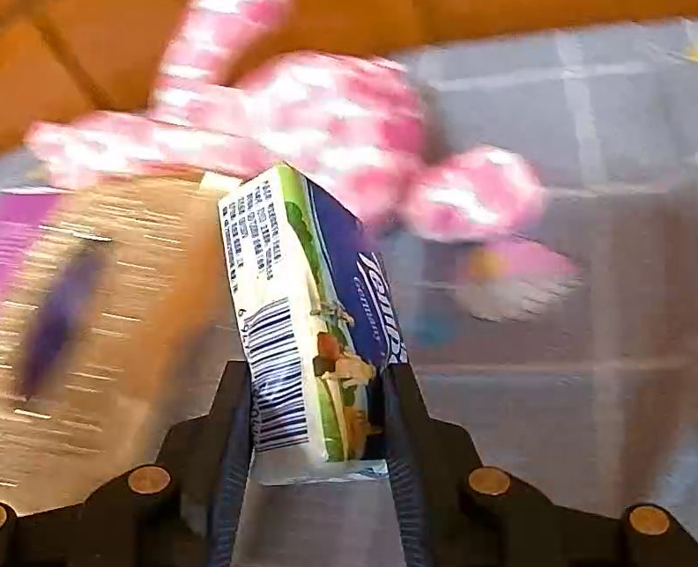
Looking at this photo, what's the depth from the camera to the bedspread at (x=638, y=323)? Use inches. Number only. 9.1
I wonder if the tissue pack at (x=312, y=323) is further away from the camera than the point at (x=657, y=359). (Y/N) N
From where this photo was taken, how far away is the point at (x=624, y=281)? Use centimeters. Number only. 24.4
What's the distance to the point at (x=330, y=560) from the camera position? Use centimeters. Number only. 21.4
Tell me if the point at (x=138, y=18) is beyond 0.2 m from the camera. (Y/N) Y
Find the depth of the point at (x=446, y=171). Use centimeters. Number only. 26.6
